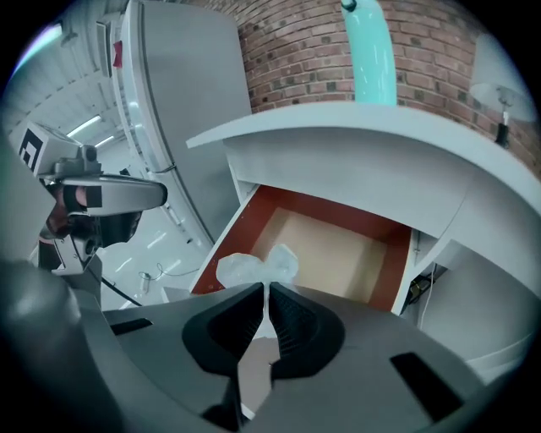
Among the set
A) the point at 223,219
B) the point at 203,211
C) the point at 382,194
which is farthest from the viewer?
the point at 223,219

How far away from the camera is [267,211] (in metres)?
0.31

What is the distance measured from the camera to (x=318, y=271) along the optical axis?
0.750ft

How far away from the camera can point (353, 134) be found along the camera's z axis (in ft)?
0.27

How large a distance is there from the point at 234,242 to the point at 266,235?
0.283 feet

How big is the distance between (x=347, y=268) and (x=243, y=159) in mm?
269

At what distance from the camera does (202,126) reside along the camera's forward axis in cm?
42.3

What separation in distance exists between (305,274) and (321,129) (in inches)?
9.21

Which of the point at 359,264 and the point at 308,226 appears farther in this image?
the point at 308,226

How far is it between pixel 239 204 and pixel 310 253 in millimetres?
563

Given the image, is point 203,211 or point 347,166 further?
point 203,211

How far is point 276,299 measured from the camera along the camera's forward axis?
9.0 centimetres

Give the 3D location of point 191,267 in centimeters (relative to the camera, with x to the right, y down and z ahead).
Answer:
(-69.1, 43.0, 100.6)

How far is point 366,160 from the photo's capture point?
86 millimetres

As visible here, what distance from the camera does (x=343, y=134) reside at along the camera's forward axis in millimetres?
86

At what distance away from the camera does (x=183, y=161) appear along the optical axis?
42.2 centimetres

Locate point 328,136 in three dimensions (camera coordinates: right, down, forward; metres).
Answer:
(0.053, -0.073, 0.095)
